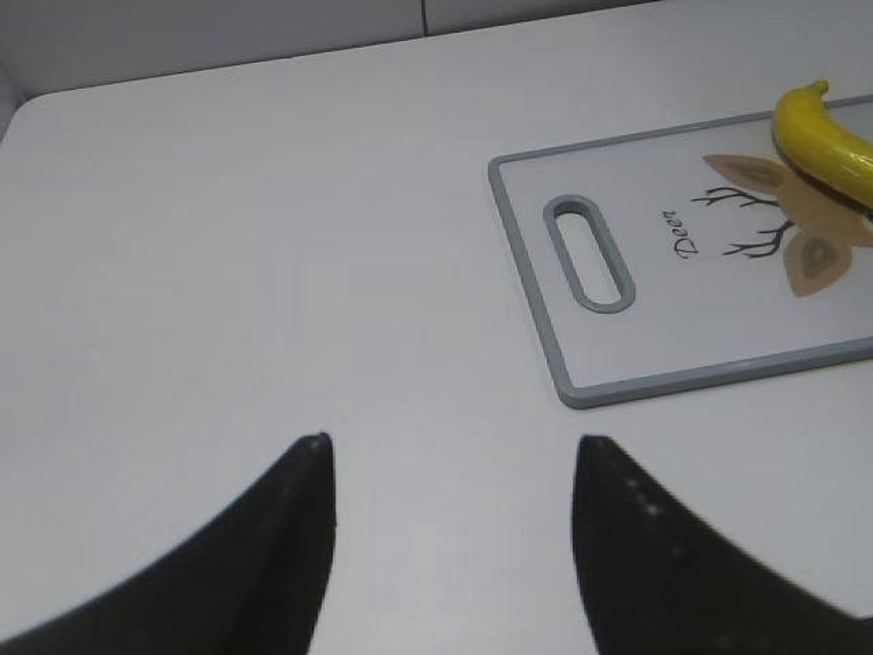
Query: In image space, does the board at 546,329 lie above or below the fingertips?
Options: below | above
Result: above
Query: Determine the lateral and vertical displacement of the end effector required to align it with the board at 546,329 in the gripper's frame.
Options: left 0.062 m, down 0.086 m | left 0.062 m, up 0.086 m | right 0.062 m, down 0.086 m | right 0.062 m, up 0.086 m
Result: right 0.062 m, down 0.086 m
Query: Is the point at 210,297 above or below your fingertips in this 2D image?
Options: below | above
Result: above
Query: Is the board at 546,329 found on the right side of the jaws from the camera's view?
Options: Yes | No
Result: Yes
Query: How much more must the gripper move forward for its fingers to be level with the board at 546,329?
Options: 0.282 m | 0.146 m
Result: 0.282 m
